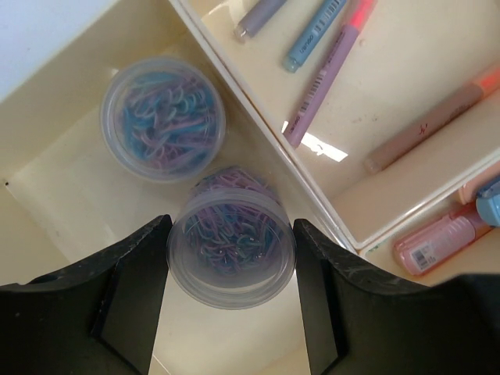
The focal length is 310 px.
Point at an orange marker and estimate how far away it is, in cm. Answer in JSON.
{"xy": [474, 91], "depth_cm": 18.5}
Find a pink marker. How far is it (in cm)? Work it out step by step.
Pixel: (427, 246)
Opposite edges: (400, 264), (477, 213)
Apparent size = √((477 - 400)² + (264 - 213)²) = 92 px
True size ≈ 5.7 cm
Distance from the camera = focal length · true size / apparent size = 310 · 5.7 / 92 = 19.2 cm
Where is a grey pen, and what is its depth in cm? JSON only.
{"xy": [255, 12], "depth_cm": 17.8}
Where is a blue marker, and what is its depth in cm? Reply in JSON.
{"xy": [313, 33], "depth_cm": 17.8}
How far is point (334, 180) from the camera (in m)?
0.200
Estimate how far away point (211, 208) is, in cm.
14.2
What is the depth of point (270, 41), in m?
0.184
